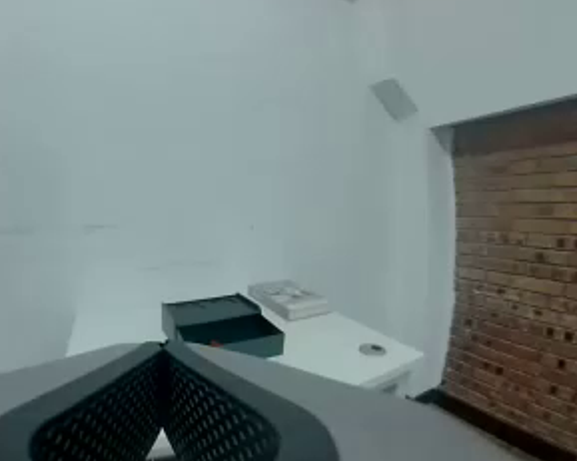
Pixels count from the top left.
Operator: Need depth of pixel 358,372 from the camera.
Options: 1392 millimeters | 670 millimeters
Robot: 670 millimeters
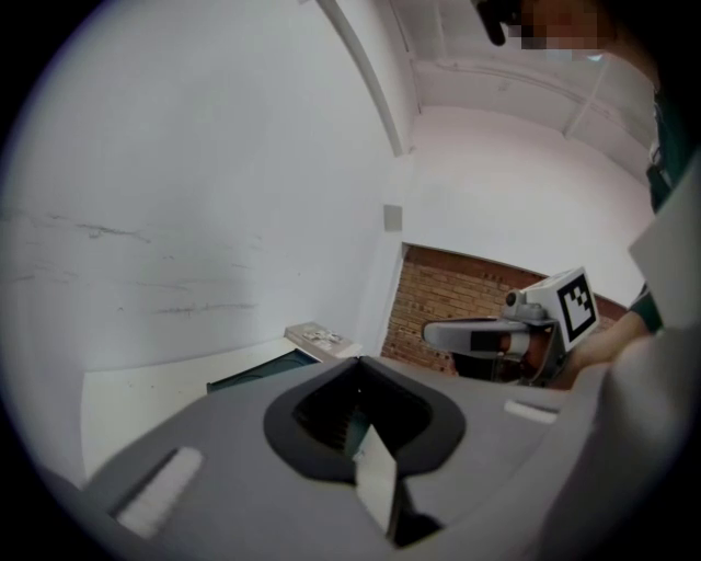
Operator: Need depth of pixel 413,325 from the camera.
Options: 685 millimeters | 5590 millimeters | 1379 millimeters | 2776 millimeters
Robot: 1379 millimeters
